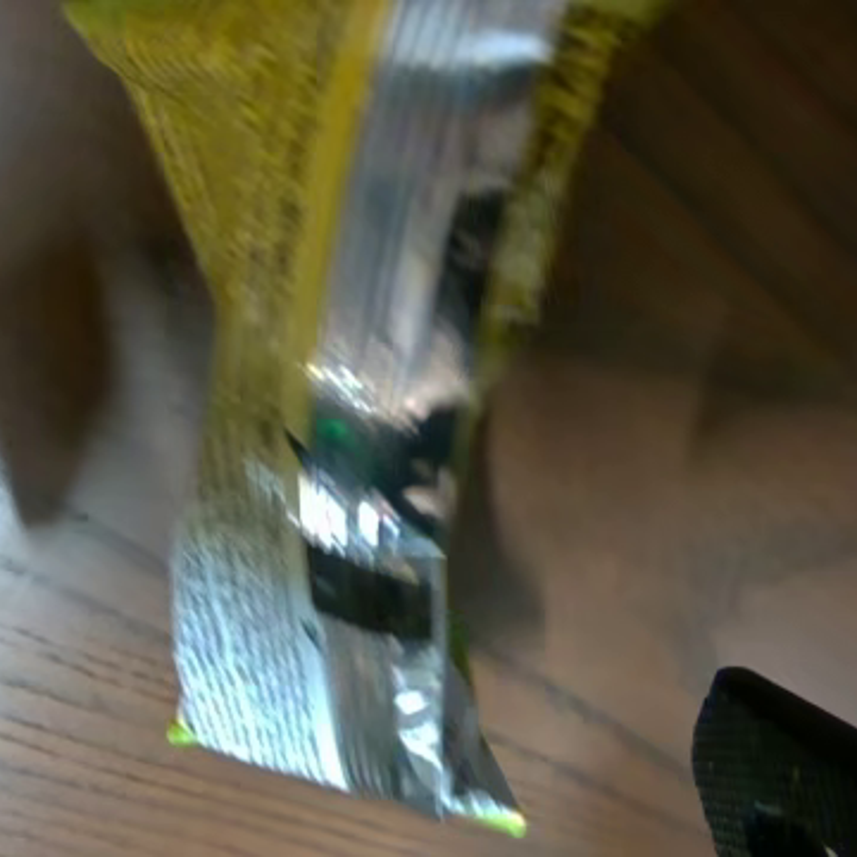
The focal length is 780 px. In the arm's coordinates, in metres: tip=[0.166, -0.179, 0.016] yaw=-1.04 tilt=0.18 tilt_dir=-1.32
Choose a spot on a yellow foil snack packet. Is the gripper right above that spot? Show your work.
Yellow foil snack packet: at (367, 122)
Where the gripper would land: (316, 703)
Offset right in the image ≈ 0.003 m
Offset up in the image ≈ 0.068 m
Image right, in the arm's axes = (cos(yaw), sin(yaw)) = (cos(-1.04), sin(-1.04)) = (0.506, -0.862)
Image up, in the arm's axes = (-sin(yaw), cos(yaw)) = (0.862, 0.506)
Move = offset right × image right + offset up × image up = 0.003 × (0.506, -0.862) + 0.068 × (0.862, 0.506) = (0.060, 0.032) m
New position = tip + move = (0.166, -0.179) + (0.060, 0.032) = (0.226, -0.147) m
Distance to move = √(0.060² + 0.032²) = 0.068 m
Lined up (within 0.02 m)? 0.068 ≥ 0.02, so no
